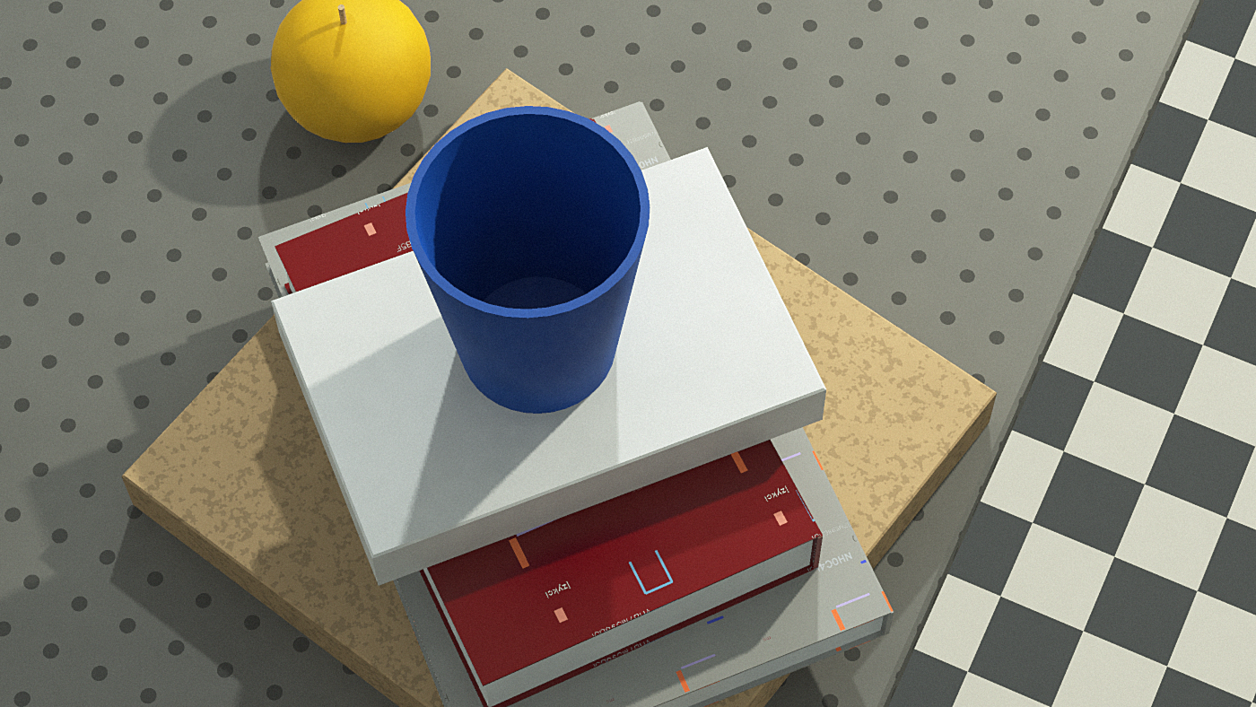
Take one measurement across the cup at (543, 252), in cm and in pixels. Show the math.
True size ≈ 7.4 cm
Opposite edges: (434, 300), (650, 206)
Size in pixels = √((650 − 434)² + (300 − 206)²) = 236 px
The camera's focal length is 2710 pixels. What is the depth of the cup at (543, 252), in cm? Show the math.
Depth = focal length × true size / size in pixels = 2710 × 7.4 / 236 = 85.0 cm
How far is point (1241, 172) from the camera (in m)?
1.903
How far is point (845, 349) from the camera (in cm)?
101.6
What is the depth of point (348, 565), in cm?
97.8
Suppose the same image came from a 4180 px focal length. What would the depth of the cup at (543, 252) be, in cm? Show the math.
Depth = focal length × true size / size in pixels = 4180 × 7.4 / 236 = 131.1 cm
